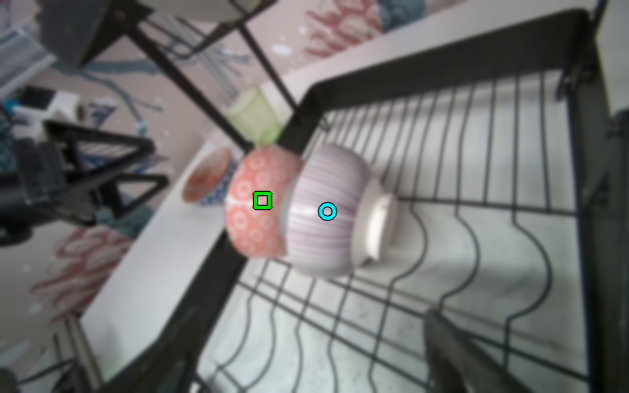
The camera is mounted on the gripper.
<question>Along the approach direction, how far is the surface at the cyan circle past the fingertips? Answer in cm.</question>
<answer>about 6.3 centimeters</answer>
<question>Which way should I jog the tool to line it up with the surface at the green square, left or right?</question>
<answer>left</answer>
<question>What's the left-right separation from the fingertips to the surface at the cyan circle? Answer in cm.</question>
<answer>right by 1.1 centimeters</answer>
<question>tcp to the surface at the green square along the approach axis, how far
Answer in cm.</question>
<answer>about 10.1 centimeters</answer>
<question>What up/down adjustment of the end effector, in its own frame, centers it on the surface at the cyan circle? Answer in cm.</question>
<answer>up by 1.3 centimeters</answer>
